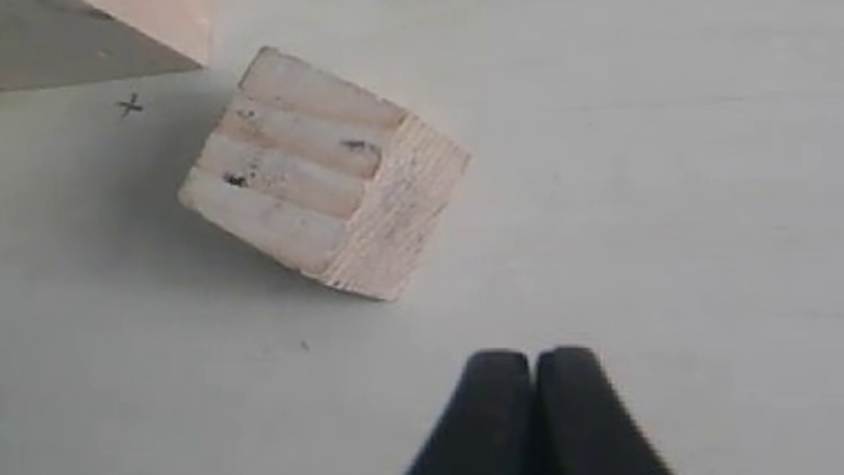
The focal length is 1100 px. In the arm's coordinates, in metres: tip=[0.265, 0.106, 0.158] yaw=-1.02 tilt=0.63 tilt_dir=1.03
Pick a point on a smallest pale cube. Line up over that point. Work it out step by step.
Smallest pale cube: at (315, 170)
Spot straight below the gripper: (727, 386)
Gap right in the image ≈ -0.099 m
Gap up in the image ≈ 0.054 m
Image right, in the arm's axes = (cos(yaw), sin(yaw)) = (cos(-1.02), sin(-1.02)) = (0.523, -0.852)
Image up, in the arm's axes = (-sin(yaw), cos(yaw)) = (0.852, 0.523)
Move = gap right × image right + gap up × image up = -0.099 × (0.523, -0.852) + 0.054 × (0.852, 0.523) = (-0.006, 0.113) m
New position = tip + move = (0.265, 0.106) + (-0.006, 0.113) = (0.259, 0.219) m
Distance to move = √((-0.006)² + 0.113²) = 0.113 m
Lined up to begin with (within 0.02 m)? 0.113 ≥ 0.02, so no
